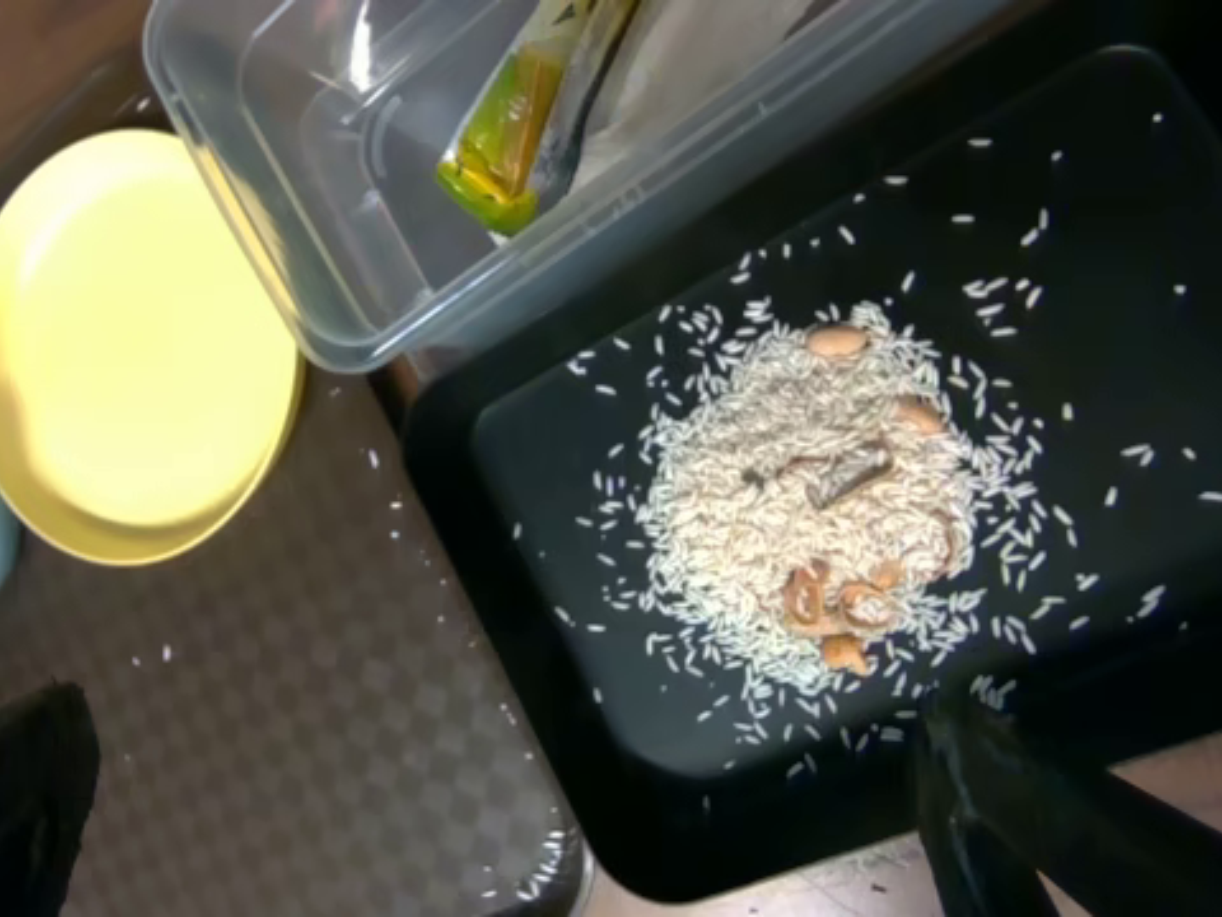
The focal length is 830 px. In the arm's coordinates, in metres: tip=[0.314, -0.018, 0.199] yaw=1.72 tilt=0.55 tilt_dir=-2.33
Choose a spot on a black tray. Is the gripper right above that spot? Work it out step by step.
Black tray: at (1179, 368)
Where the gripper would land: (701, 555)
Gap right in the image ≈ 0.135 m
Gap up in the image ≈ 0.061 m
Image right, in the arm's axes = (cos(yaw), sin(yaw)) = (cos(1.72), sin(1.72)) = (-0.149, 0.989)
Image up, in the arm's axes = (-sin(yaw), cos(yaw)) = (-0.989, -0.149)
Move = gap right * image right + gap up * image up = 0.135 * (-0.149, 0.989) + 0.061 * (-0.989, -0.149) = (-0.080, 0.124) m
New position = tip + move = (0.314, -0.018) + (-0.080, 0.124) = (0.234, 0.106) m
Distance to move = sqrt((-0.080)^2 + 0.124^2) = 0.148 m
Lined up (within 0.02 m)? 0.148 >= 0.02, so no
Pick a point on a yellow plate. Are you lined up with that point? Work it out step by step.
Yellow plate: at (128, 347)
Where the gripper would land: (701, 555)
Gap right in the image ≈ -0.253 m
Gap up in the image ≈ 0.081 m
Image right, in the arm's axes = (cos(yaw), sin(yaw)) = (cos(1.72), sin(1.72)) = (-0.149, 0.989)
Image up, in the arm's axes = (-sin(yaw), cos(yaw)) = (-0.989, -0.149)
Move = gap right * image right + gap up * image up = -0.253 * (-0.149, 0.989) + 0.081 * (-0.989, -0.149) = (-0.042, -0.262) m
New position = tip + move = (0.314, -0.018) + (-0.042, -0.262) = (0.272, -0.280) m
Distance to move = sqrt((-0.042)^2 + (-0.262)^2) = 0.265 m
Lined up (within 0.02 m)? 0.265 >= 0.02, so no
